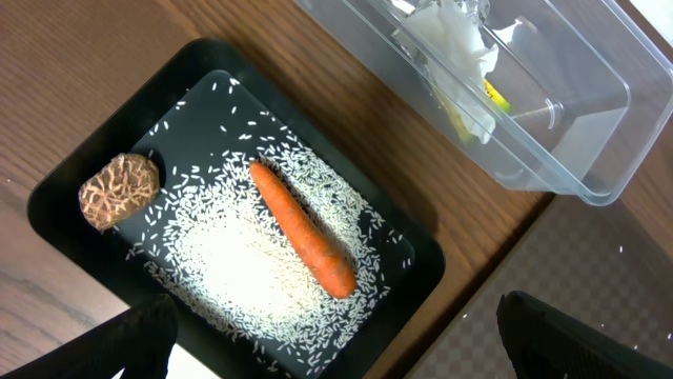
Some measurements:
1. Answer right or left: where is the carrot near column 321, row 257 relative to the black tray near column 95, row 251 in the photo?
Right
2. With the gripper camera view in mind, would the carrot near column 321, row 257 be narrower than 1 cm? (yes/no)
No
